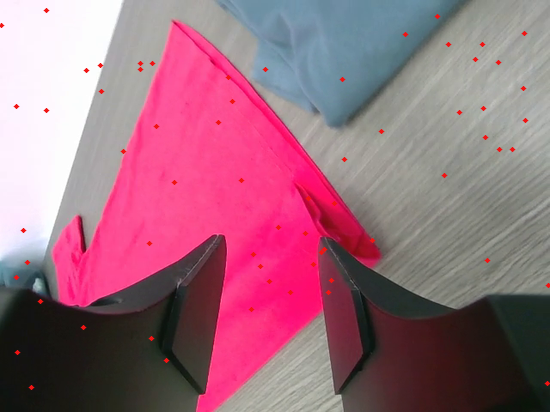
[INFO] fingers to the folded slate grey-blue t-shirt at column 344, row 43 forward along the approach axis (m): 0.10
